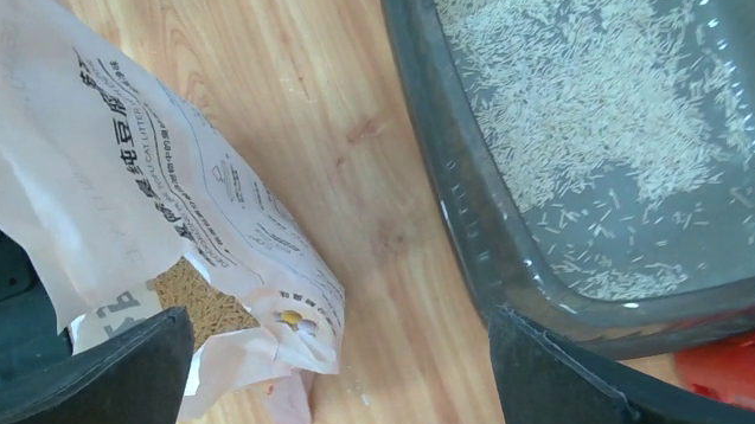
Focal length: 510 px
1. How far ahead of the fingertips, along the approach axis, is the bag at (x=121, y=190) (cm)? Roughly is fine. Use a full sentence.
Along the tool axis, the bag at (x=121, y=190) sits beyond the tool tip by 6 cm.
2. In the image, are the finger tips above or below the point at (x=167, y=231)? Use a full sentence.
The finger tips appear below the point at (x=167, y=231) in the image.
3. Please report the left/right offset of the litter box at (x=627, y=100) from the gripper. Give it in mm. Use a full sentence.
The horizontal offset in the image from the tool tip to the litter box at (x=627, y=100) is 221 mm to the right.
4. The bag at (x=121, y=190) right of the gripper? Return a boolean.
false
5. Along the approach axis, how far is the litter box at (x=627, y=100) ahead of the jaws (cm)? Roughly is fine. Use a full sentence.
The remaining forward travel before the fingers are even with the litter box at (x=627, y=100) is 25 cm.
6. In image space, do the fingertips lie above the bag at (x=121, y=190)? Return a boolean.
False.
